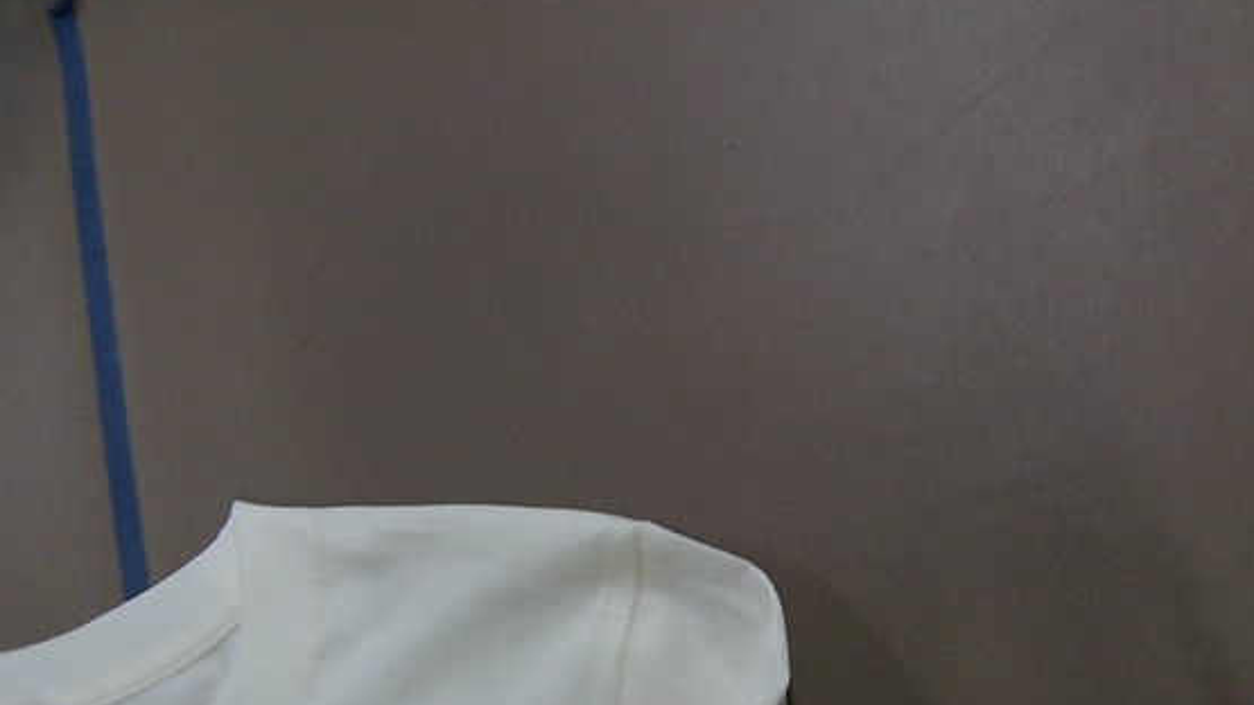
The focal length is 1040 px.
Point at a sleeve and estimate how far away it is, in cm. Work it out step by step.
Position in the image: (706, 654)
Edge pixels: (623, 668), (786, 665)
Apparent span = √((786 - 623)² + (668 - 665)²) = 163 px
True span ≈ 4.8 cm
Depth = focal length × true span / apparent span = 1040 × 4.8 / 163 = 30.6 cm
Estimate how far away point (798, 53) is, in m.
0.324
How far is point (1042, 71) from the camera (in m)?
0.306
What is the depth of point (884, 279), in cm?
30.5
